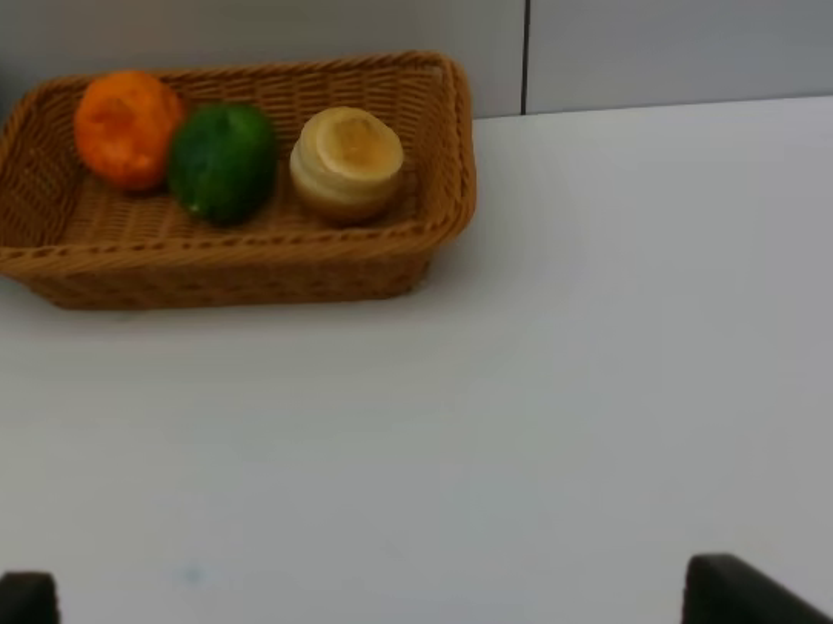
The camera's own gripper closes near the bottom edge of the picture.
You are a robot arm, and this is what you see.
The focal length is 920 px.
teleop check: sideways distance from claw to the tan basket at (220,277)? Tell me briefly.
Probably 70mm left.
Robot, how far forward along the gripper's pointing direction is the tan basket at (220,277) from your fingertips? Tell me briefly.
404mm or so.
